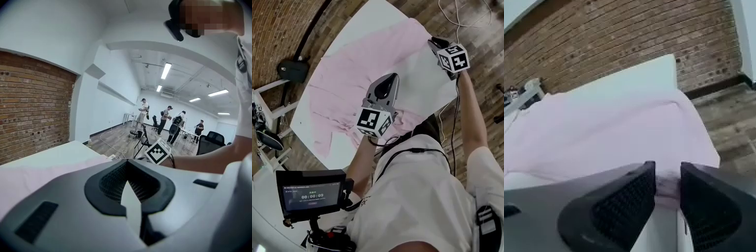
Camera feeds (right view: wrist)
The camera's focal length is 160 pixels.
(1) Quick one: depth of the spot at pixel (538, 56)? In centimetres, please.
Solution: 149.2 cm.
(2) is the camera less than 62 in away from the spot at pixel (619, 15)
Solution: Yes.
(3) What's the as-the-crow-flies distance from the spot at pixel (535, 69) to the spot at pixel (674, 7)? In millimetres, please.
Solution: 1541 mm.
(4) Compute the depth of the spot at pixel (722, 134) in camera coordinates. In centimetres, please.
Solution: 99.0 cm.
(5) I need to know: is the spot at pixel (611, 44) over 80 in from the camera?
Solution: No.
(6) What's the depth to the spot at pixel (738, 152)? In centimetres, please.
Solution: 83.7 cm.
